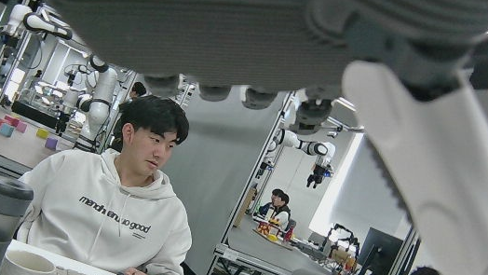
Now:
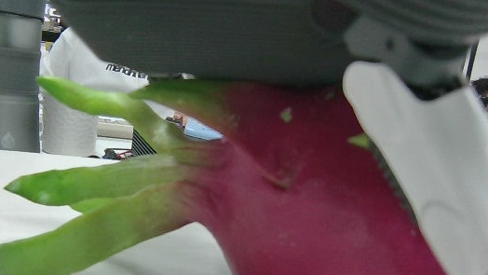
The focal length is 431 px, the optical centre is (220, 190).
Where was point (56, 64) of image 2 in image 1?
[35, 183]
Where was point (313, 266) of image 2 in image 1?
out of view
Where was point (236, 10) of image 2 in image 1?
on the gripper
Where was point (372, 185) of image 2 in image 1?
out of view
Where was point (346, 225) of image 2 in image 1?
out of view
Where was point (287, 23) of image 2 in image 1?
on the gripper
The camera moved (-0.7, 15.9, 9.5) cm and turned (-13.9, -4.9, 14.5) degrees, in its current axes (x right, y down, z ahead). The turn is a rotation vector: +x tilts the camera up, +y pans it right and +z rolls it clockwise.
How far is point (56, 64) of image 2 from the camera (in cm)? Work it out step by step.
In image 1: (35, 183)
Lens distortion: small
With the camera's turn undone = (35, 183) rotated by (13.9, 4.9, -14.5) degrees = (65, 121)
Disparity in y = 121 - 64 = 57 px
Pixels from centre = 121 - 190 = -69 px
Depth = (focal length · move down - pixels from centre · move ahead) / disparity = (431 · 15.9 - (-69) · 9.5) / 57 = (6852.9 - (-655.5)) / 57 = 7508.4 / 57 = 131.7 cm
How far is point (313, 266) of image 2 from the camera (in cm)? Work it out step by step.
In image 1: out of view, so can't triangulate
Estimated depth ≈ 11.6 cm
